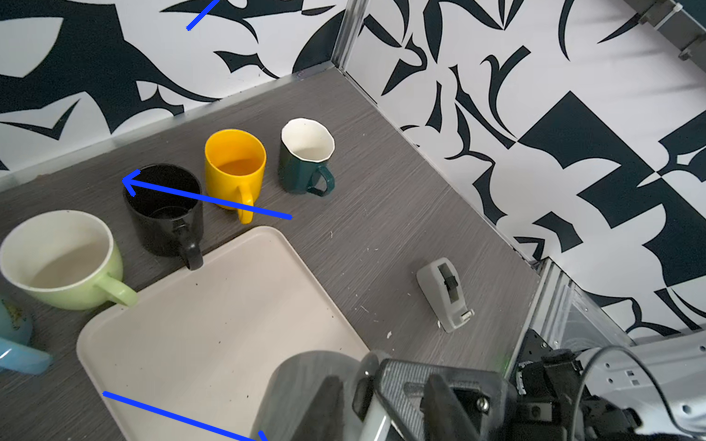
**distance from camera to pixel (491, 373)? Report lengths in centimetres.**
17.6 cm

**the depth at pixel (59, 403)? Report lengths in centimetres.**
36.7 cm

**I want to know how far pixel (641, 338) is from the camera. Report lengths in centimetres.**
69.1 cm

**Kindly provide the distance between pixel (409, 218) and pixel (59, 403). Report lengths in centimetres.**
54.9 cm

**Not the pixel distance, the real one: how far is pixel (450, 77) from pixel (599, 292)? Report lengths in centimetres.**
59.4 cm

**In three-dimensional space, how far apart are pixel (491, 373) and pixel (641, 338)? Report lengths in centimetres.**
81.9 cm

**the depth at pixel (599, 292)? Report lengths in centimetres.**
70.0 cm

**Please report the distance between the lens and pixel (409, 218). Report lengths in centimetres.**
65.2 cm

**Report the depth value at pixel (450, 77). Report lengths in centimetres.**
68.2 cm

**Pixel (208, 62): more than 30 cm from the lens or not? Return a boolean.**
True

